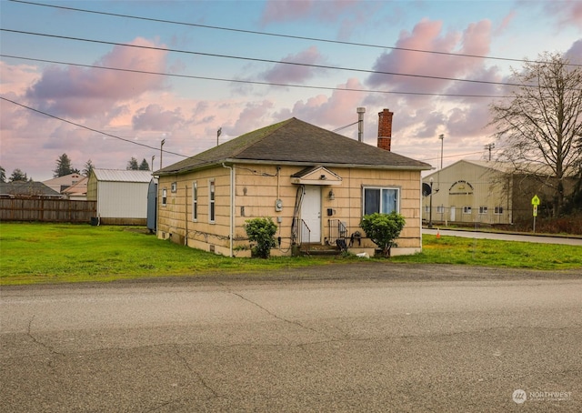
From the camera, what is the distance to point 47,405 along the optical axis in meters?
4.68

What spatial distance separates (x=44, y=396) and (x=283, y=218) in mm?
13920

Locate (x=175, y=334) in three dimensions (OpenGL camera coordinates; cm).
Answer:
(-152, -168, -707)

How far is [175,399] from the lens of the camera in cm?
484

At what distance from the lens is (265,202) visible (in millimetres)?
18406

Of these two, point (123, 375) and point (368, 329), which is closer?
point (123, 375)

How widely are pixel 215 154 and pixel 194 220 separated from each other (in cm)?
292

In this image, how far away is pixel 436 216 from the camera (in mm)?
59562

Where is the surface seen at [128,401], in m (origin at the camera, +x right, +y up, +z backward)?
(-1.44, -1.73, -4.78)

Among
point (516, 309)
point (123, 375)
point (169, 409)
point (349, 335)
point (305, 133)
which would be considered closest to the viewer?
point (169, 409)

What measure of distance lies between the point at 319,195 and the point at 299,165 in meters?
1.38

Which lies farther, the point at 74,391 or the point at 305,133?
the point at 305,133

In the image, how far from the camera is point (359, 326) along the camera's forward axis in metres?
7.71

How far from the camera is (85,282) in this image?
11875 millimetres

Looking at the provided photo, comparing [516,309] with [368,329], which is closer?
[368,329]

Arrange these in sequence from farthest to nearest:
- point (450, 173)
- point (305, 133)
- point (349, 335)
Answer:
1. point (450, 173)
2. point (305, 133)
3. point (349, 335)

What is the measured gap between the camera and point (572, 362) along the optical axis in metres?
6.20

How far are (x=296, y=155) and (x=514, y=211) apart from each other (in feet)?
121

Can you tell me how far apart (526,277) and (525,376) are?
9.13 metres

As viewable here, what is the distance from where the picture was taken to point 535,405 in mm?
4922

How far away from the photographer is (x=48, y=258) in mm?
16969

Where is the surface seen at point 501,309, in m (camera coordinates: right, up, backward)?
(3.59, -1.76, -9.16)

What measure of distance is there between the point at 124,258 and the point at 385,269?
8198 millimetres
